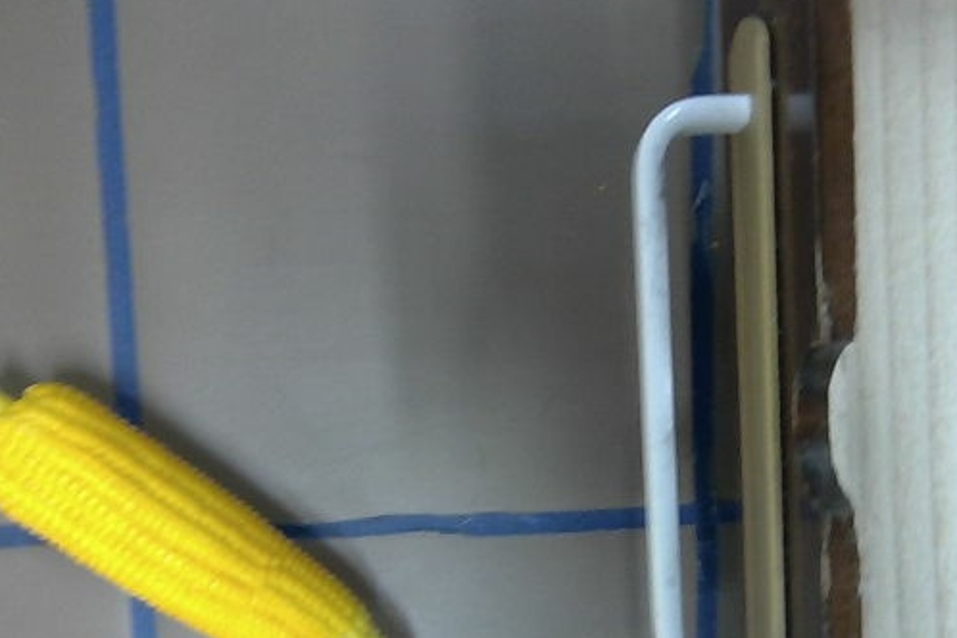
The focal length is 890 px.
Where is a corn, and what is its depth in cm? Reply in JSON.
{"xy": [60, 464], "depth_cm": 32.1}
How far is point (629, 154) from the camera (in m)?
0.386
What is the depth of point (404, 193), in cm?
37.3
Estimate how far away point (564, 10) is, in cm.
37.5
